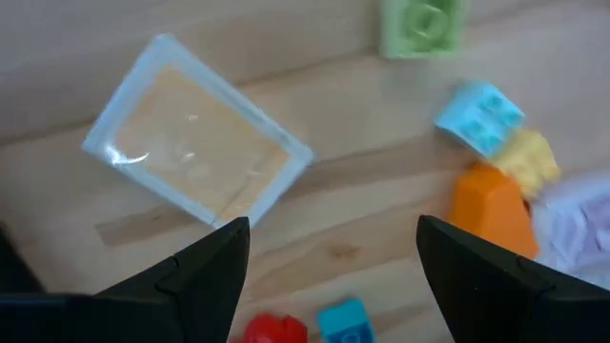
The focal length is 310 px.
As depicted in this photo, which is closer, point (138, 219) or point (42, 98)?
point (42, 98)

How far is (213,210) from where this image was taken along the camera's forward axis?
0.548 feet

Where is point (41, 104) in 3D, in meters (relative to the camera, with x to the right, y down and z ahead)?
(-0.133, -0.035, 0.152)

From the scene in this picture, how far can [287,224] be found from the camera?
19.5cm

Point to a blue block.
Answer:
(344,322)

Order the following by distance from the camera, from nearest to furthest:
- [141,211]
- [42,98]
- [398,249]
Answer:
[42,98]
[141,211]
[398,249]

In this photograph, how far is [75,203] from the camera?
17.1cm

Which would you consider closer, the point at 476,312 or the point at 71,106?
the point at 476,312

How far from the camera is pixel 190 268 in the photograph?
67 millimetres

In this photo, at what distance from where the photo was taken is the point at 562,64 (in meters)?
0.18

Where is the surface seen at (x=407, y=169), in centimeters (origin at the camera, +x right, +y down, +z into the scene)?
(6.3, -0.3, 19.4)

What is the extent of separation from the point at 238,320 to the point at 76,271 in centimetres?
10.6

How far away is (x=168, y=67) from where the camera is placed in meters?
0.14

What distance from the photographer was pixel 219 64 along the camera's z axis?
15.8 cm

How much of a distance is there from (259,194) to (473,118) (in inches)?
4.85

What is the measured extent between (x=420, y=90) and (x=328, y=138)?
0.06 m

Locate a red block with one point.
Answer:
[273, 331]

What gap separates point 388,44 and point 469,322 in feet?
0.41

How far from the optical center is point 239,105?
5.91 inches
